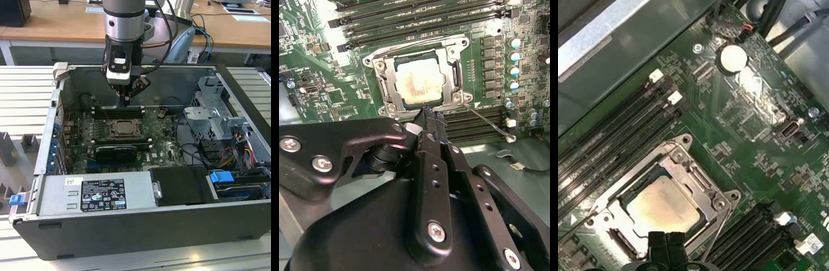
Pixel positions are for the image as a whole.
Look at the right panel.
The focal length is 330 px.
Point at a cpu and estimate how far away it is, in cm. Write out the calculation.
Pixel: (661, 207)
Endpoints: (638, 233), (682, 195)
Size in the image = √((682 − 638)² + (233 − 195)²) = 58 px
Physical size ≈ 4.2 cm
Depth = focal length × physical size / size in the image = 330 × 4.2 / 58 = 23.9 cm
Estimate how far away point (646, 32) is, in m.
0.178
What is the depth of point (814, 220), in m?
0.246
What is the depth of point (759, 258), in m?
0.240
